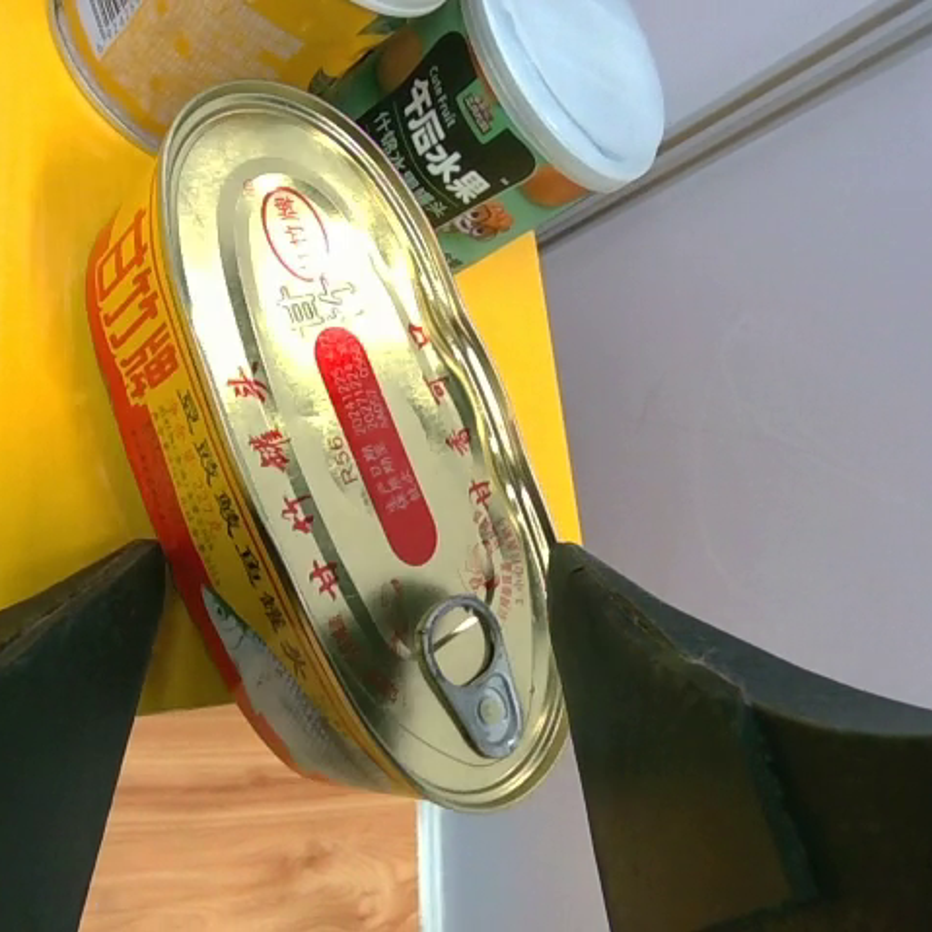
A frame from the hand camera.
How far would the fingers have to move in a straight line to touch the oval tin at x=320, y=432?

Right now, the oval tin at x=320, y=432 is 1.1 inches from the gripper tips.

